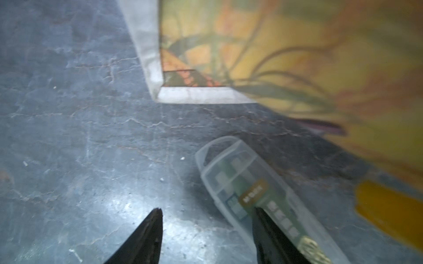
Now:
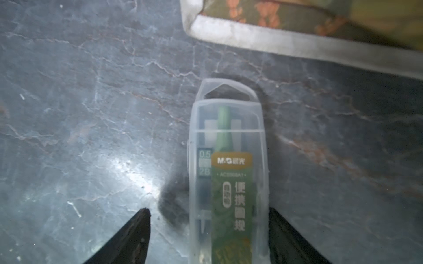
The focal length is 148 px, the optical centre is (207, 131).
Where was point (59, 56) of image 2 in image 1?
[55, 125]
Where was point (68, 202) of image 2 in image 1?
[70, 250]
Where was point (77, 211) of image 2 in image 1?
[78, 257]
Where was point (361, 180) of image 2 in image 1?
[305, 183]
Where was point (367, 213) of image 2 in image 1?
[315, 210]
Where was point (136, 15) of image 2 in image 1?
[113, 86]
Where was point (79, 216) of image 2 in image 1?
[80, 261]
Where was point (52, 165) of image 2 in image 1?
[54, 218]
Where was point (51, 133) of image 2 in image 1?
[51, 190]
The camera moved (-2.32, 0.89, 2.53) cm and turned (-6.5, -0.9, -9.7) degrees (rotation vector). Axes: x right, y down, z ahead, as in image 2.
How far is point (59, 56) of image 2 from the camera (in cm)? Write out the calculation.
Match in image 1: (55, 125)
Lens distortion: small, but non-square pixels can throw off triangulation
Depth by eye ≈ 11.0 cm
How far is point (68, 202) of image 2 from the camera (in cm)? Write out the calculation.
Match in image 1: (70, 250)
Lens distortion: small, but non-square pixels can throw off triangulation
Depth by eye ≈ 11.5 cm
